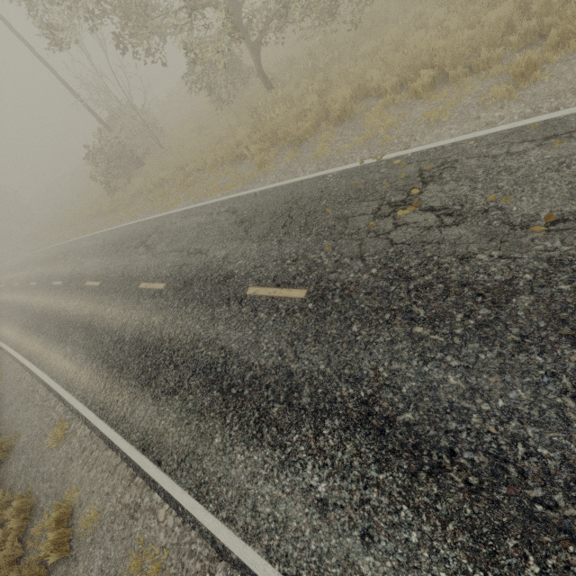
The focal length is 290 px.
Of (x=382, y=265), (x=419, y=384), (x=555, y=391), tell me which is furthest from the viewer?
(x=382, y=265)

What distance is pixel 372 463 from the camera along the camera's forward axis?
3281 mm

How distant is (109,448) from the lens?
613 cm

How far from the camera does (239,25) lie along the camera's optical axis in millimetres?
11398

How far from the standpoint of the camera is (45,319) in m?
12.7

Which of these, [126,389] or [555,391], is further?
[126,389]

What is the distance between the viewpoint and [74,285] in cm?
1308

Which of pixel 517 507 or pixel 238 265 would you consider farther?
pixel 238 265

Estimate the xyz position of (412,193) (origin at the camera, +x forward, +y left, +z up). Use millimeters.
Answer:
(5188, -2245, 1710)

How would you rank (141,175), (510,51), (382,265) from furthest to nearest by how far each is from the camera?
(141,175) > (510,51) > (382,265)

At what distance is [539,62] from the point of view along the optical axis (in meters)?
5.32

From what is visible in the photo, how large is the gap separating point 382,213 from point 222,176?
8003 mm

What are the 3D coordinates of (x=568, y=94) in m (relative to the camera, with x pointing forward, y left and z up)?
(4.86, -4.73, 3.27)

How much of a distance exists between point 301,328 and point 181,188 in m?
11.0

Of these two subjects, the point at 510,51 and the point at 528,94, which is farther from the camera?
the point at 510,51

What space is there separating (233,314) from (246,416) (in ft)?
6.92

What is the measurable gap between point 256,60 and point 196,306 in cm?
1167

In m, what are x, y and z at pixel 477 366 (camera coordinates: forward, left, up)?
(3.21, -2.11, -0.88)

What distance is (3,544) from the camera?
19.8ft

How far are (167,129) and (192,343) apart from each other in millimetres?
23243

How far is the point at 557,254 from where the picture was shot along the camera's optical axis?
340 centimetres
